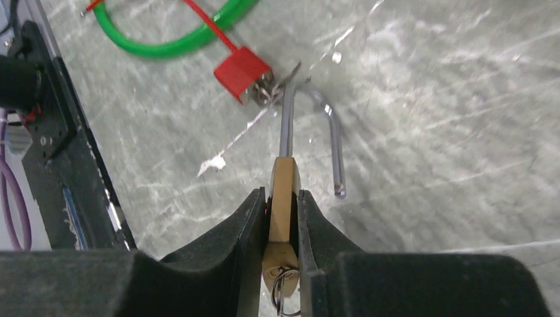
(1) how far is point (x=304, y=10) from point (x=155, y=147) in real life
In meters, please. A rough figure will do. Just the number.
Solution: 0.18
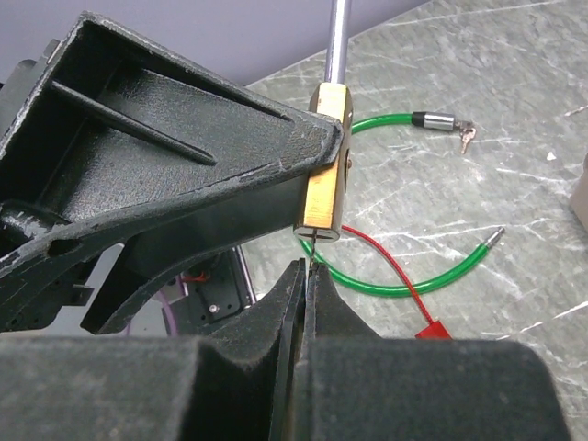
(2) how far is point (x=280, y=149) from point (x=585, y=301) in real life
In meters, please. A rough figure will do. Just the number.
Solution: 0.47
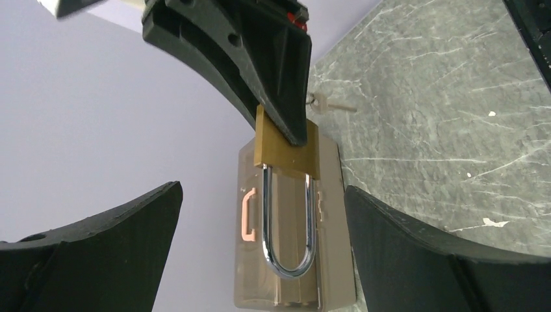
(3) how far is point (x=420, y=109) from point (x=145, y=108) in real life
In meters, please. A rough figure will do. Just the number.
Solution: 0.72
